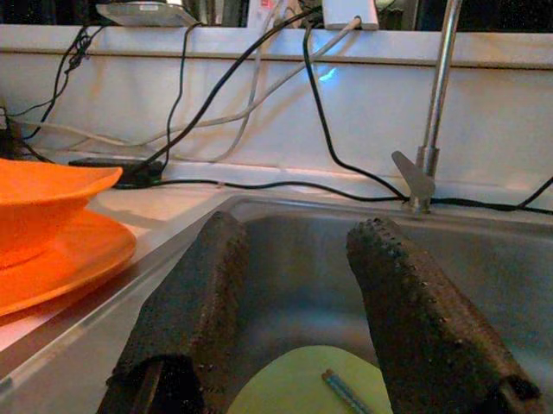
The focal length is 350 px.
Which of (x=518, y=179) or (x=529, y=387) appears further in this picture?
(x=518, y=179)

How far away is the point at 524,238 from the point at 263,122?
1.268 ft

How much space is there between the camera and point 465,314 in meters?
0.062

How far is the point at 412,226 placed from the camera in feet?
1.479

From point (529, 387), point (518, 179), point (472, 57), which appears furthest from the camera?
point (518, 179)

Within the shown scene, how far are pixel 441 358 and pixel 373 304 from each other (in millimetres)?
27

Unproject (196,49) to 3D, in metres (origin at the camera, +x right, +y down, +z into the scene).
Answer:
(-0.119, -0.229, 0.518)

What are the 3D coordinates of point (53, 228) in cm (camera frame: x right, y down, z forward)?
(-15.9, 1.9, 24.4)

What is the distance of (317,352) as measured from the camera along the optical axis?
42.0 centimetres

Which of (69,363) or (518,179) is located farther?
(518,179)

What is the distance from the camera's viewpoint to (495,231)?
433 millimetres

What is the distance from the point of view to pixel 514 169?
1.649ft

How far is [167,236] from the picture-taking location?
13.60 inches

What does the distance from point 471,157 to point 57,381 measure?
0.546 m

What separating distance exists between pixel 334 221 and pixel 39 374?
0.361m

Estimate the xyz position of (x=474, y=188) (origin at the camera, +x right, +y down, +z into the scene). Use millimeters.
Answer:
(299, -20, 517)

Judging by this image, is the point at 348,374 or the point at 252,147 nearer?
the point at 348,374

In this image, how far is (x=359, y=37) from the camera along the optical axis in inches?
18.39

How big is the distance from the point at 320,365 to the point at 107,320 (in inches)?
10.95

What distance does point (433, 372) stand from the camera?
0.208ft

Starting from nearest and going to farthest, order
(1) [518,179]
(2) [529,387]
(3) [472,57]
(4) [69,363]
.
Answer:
(2) [529,387], (4) [69,363], (3) [472,57], (1) [518,179]

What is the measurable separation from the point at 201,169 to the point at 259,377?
13.06 inches

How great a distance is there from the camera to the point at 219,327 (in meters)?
0.066
